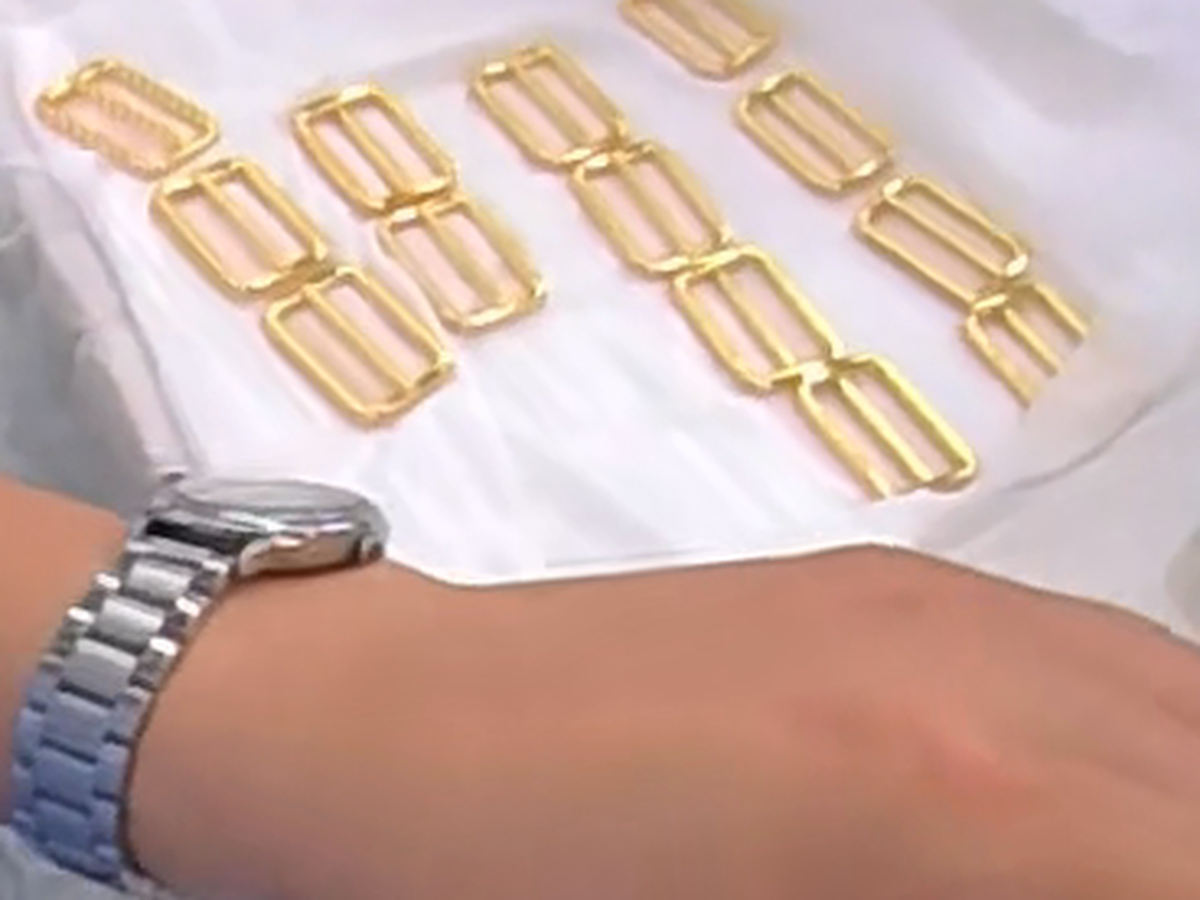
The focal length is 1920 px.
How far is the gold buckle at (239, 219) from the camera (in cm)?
49.3
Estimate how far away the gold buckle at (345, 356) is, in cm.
46.9
